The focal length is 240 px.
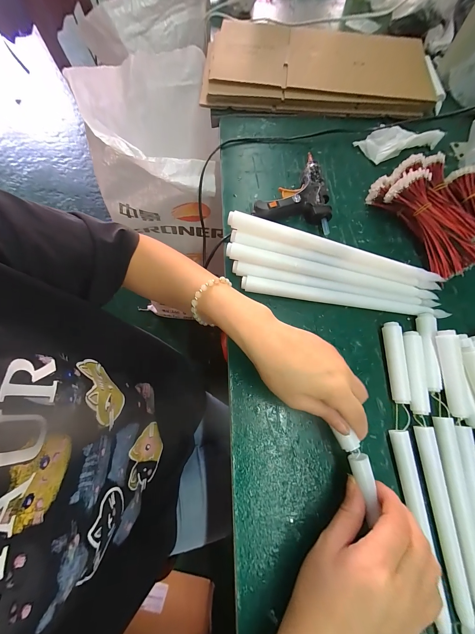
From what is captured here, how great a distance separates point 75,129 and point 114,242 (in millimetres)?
2003

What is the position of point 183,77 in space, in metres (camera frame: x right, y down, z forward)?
(-0.112, -0.493, 0.495)

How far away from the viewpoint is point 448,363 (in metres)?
0.25

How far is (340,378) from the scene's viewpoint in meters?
0.19

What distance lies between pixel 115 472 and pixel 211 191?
1.427 feet

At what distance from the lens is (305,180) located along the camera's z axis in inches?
13.35

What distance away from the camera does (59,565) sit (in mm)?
185

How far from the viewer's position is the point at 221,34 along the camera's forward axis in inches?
17.06

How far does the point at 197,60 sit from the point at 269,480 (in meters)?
0.72

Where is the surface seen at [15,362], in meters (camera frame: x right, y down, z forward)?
(-0.153, 0.031, 0.165)

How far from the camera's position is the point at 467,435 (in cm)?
23.9

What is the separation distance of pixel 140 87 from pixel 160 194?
0.689 ft

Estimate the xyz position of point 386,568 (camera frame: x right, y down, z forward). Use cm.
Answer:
(10.1, 16.9, 16.2)

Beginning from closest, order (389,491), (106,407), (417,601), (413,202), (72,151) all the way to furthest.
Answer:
(417,601) < (389,491) < (106,407) < (413,202) < (72,151)

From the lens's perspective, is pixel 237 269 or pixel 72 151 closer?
pixel 237 269

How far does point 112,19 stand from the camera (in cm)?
57.9

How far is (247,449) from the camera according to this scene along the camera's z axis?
246 millimetres

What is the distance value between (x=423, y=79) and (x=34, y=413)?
77.1 cm

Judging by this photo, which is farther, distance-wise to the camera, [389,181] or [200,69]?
[200,69]

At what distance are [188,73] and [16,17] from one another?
1069mm

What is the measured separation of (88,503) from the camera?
22.4cm

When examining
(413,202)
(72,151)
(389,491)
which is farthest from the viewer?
(72,151)

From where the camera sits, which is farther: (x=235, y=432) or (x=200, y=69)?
(x=200, y=69)
